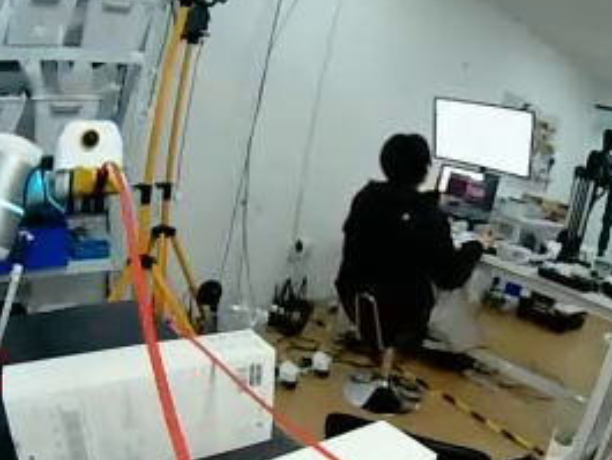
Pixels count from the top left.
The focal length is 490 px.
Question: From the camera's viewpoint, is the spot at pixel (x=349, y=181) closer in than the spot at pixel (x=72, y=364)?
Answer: no

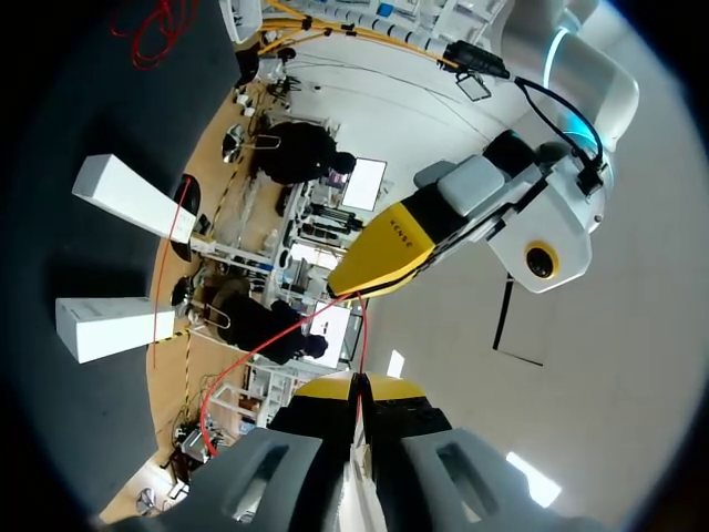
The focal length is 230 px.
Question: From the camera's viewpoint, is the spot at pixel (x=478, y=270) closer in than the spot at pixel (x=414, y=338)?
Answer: yes

